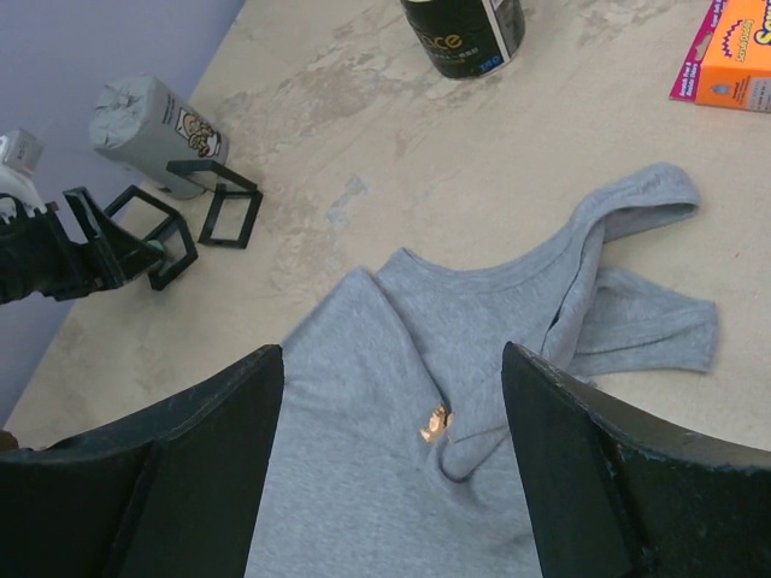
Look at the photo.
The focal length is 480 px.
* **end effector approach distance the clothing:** 0.035 meters.
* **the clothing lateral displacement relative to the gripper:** 0.022 meters to the left.
